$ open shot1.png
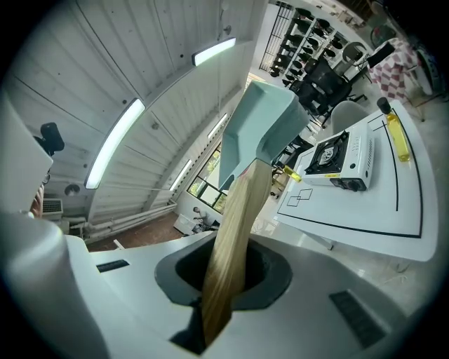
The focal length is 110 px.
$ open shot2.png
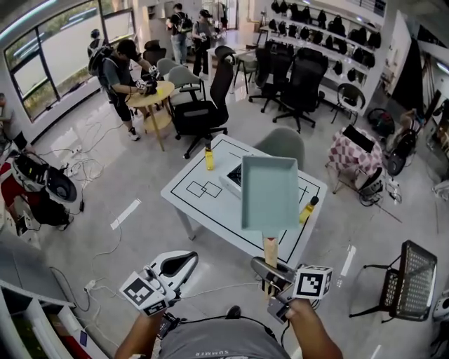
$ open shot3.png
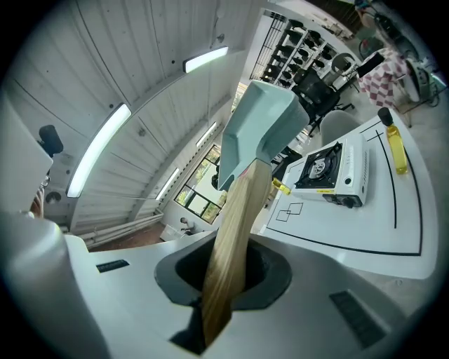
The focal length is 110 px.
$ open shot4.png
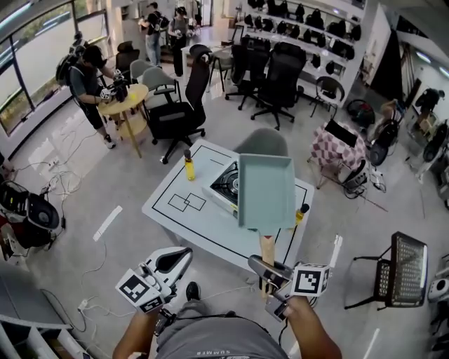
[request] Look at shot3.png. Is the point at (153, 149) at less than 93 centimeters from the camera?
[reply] no
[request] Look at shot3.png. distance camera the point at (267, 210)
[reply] Around 221 centimeters.
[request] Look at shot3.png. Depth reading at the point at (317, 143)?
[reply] Estimated at 169 centimeters.
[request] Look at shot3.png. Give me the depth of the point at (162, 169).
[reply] Maybe 288 centimeters.
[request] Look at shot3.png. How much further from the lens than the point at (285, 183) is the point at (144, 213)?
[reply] 249 centimeters more distance.
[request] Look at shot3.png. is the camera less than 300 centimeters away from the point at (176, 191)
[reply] no
